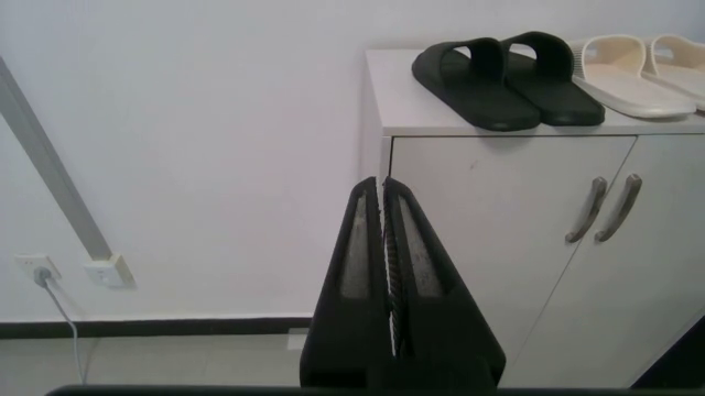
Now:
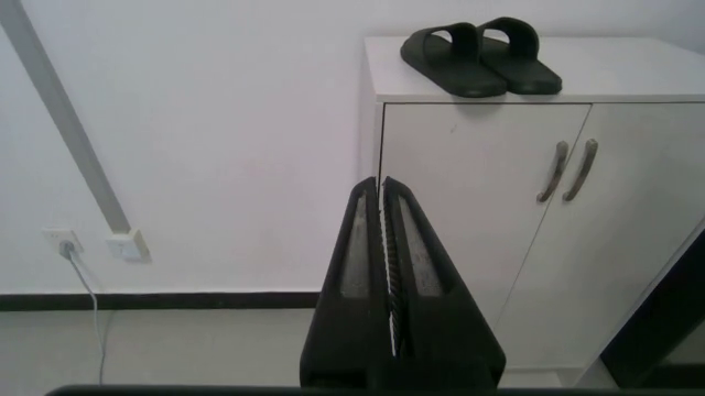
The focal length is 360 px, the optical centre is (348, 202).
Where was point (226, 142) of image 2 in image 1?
[214, 163]
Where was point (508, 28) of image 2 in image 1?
[536, 43]
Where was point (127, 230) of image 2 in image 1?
[108, 256]
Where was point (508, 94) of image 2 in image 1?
[541, 126]
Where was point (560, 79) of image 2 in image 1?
[602, 109]
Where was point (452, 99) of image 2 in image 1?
[475, 132]
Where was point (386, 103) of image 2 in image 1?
[394, 137]
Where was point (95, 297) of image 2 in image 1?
[74, 325]
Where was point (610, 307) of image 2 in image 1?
[638, 347]
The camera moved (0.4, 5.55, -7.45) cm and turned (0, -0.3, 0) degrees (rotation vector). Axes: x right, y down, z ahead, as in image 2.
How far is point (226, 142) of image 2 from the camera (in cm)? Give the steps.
Match in image 1: (214, 163)
Lens distortion: small
Without the rotation = (214, 163) rotated by (0, 0.3, 0) degrees = (216, 163)
Disparity in y = 163 - 142 = 21 px
Pixels from centre = 163 - 202 = -39 px
Depth = (focal length * move down - pixels from centre * move ahead) / disparity = (360 * 5.55 - (-39) * (-7.45)) / 21 = (1998 - 290.55) / 21 = 1707.45 / 21 = 81.3 cm
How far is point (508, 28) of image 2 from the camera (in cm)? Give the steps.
Match in image 1: (536, 43)
Lens distortion: small
Without the rotation = (536, 43) rotated by (0, 0.3, 0) degrees = (538, 43)
Disparity in x = 538 - 508 = 30 px
Pixels from centre = 538 - 348 = 190 px
Depth = (focal length * move right - pixels from centre * move ahead) / disparity = (360 * 0.4 - 190 * (-7.45)) / 30 = (144 - (-1415.5)) / 30 = 1559.5 / 30 = 52.0 cm
